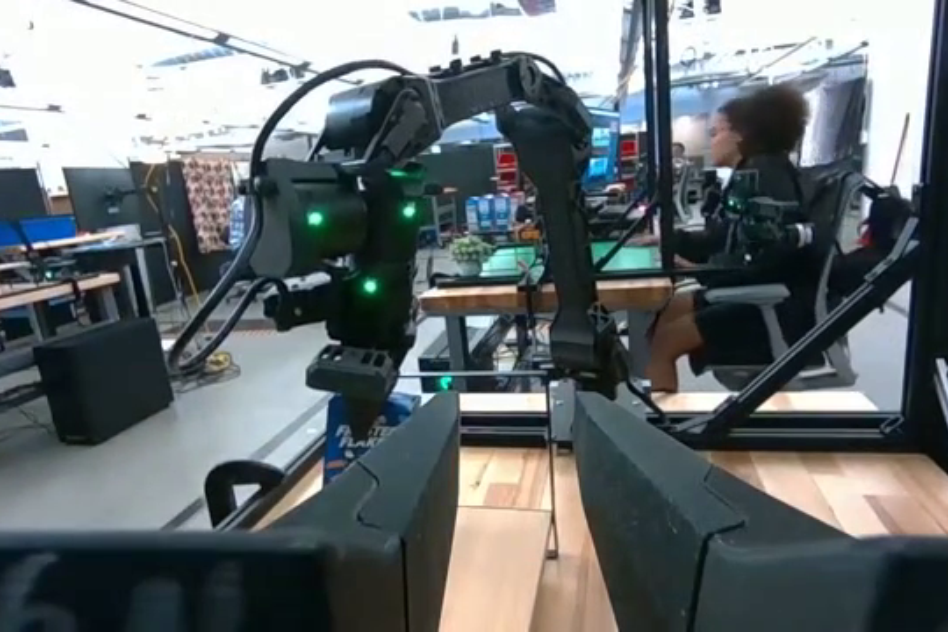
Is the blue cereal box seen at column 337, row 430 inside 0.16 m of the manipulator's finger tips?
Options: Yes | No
No
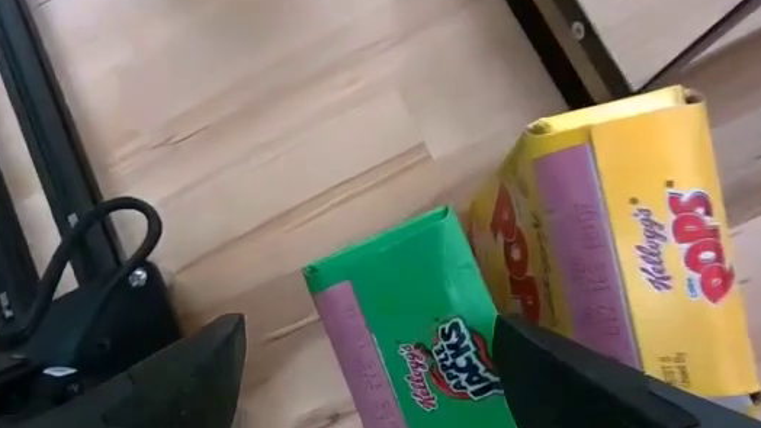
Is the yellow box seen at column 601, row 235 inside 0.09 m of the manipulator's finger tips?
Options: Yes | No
Yes
